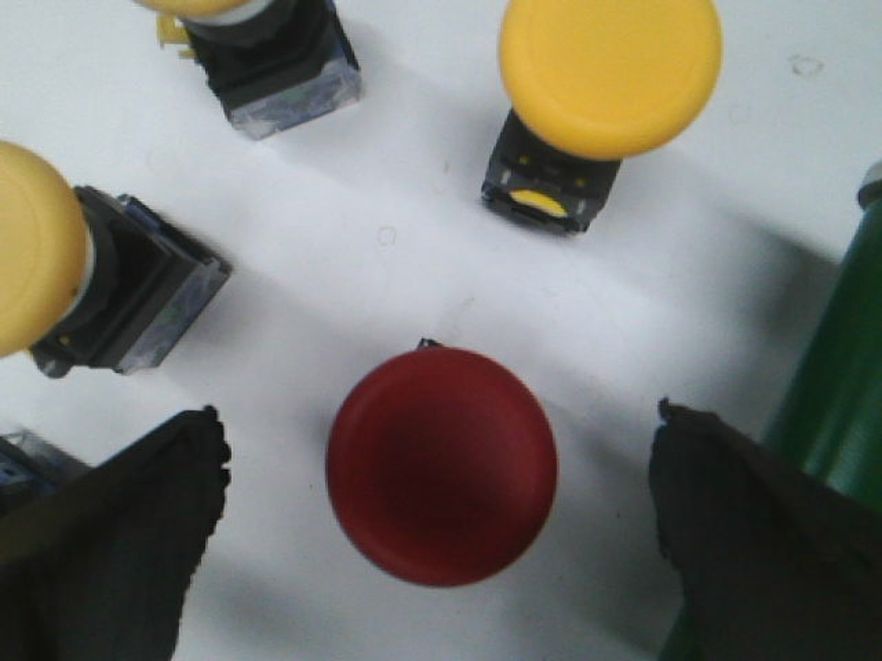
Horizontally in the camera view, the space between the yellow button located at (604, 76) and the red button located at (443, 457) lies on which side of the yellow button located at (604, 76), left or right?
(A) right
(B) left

B

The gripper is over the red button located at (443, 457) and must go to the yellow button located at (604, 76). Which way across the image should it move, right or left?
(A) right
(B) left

A

